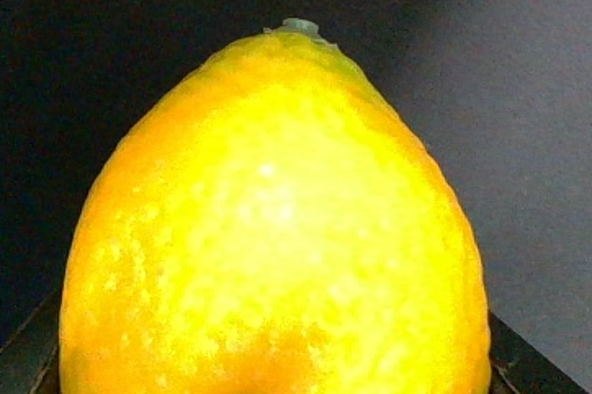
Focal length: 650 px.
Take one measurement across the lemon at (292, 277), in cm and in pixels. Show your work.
Physical span ≈ 5.0 cm
Endpoints: (66, 277), (483, 277)
Span in the image = 483 - 66 = 417 px
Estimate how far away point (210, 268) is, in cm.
6.7
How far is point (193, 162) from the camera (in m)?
0.070
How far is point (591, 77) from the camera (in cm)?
15.6
